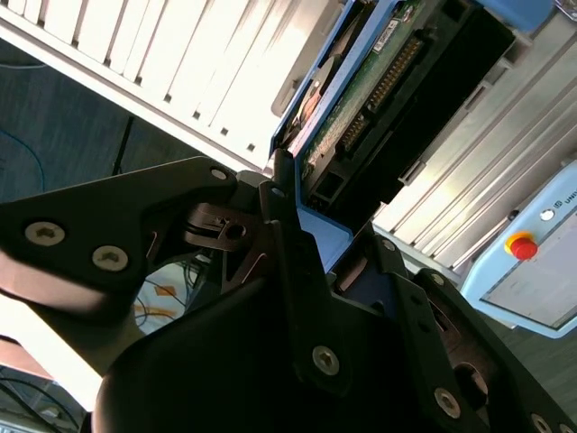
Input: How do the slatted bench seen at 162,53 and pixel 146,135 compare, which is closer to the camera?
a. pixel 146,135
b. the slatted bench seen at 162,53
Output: b. the slatted bench seen at 162,53
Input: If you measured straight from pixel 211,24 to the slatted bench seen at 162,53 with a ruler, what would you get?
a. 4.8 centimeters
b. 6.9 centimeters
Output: b. 6.9 centimeters
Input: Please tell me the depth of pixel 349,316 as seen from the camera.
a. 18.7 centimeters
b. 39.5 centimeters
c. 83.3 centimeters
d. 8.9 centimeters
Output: d. 8.9 centimeters
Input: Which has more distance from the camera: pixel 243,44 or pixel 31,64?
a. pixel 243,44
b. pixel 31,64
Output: b. pixel 31,64
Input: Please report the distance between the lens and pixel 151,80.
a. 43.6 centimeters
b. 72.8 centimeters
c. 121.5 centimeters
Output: a. 43.6 centimeters
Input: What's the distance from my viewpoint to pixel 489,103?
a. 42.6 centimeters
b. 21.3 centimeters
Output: a. 42.6 centimeters
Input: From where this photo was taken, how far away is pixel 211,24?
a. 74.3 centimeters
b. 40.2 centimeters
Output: b. 40.2 centimeters
